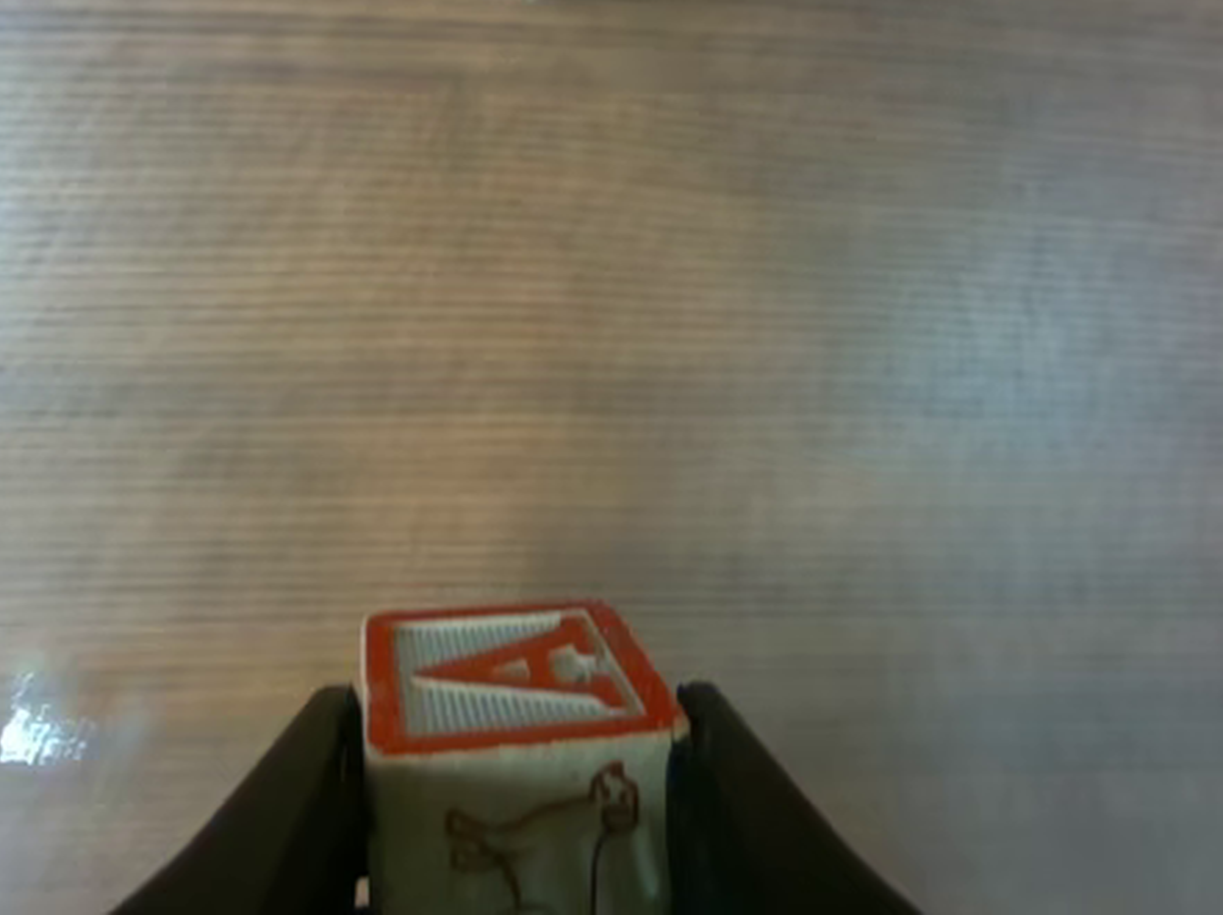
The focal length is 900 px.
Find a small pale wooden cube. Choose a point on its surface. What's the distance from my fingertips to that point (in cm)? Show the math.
Where the fingertips would meet: pixel (515, 736), depth ≈ 9.5 cm
Small pale wooden cube: pixel (525, 716), depth ≈ 8.2 cm
Forward = object depth − fingertip depth = 8.2 − 9.5 = -1.3 cm
Right of the fingertips ≈ 0.1 cm
Down from the fingertips ≈ -0.7 cm
Total distance = √(forward² + right² + down²) = √((-1.3)² + 0.1² + (-0.7)²) = 1.5 cm
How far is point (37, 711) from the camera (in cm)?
14.5
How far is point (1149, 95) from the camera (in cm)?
14.6
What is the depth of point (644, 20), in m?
0.132
